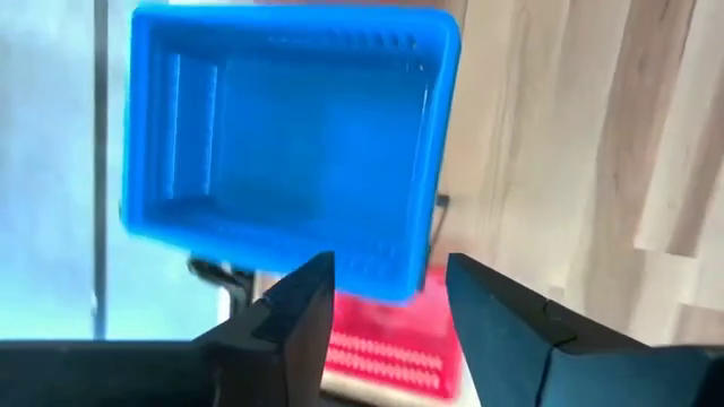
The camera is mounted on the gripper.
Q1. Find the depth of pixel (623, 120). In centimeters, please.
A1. 30.2

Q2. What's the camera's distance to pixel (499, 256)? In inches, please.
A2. 13.5

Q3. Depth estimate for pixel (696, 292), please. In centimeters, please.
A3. 30.2

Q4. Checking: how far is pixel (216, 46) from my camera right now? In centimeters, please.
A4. 20.9

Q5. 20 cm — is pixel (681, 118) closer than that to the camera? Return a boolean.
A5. False

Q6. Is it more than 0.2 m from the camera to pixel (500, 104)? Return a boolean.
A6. True

